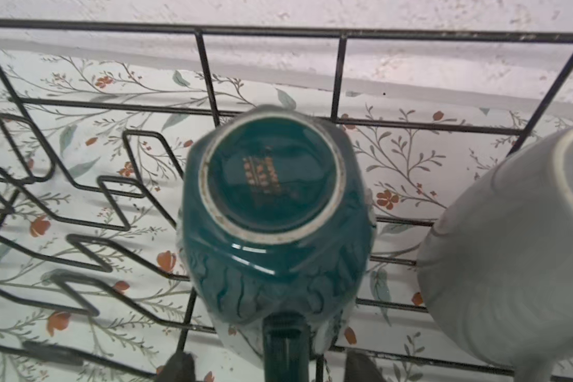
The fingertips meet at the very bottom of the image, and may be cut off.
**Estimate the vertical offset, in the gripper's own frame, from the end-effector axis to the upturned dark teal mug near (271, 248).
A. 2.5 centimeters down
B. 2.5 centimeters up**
B. 2.5 centimeters up

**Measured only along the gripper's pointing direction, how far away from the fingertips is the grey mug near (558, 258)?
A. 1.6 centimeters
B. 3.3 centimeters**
B. 3.3 centimeters

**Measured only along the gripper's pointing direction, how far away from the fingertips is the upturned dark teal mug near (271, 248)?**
1.9 centimeters

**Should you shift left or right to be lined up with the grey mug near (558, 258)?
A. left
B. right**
B. right

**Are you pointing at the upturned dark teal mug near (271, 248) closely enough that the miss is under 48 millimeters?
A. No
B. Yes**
B. Yes

